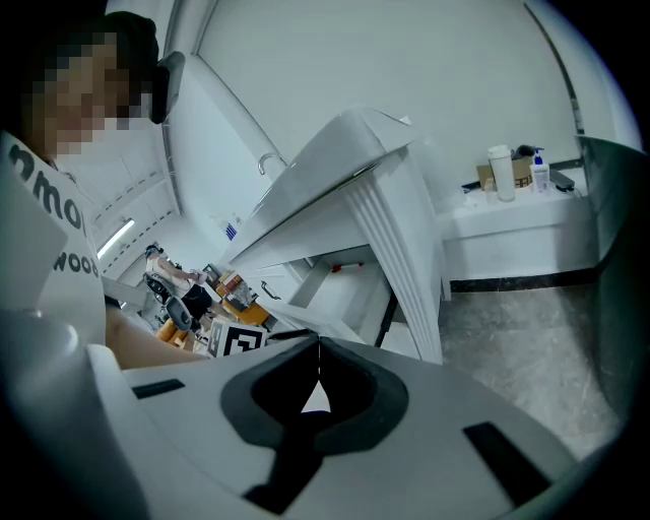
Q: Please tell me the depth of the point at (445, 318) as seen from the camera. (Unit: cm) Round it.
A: The point at (445, 318) is at a depth of 59 cm.
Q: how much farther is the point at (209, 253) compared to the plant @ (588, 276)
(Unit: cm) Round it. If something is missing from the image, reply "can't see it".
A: can't see it
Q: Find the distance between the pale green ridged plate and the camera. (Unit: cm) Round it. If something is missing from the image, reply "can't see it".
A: can't see it
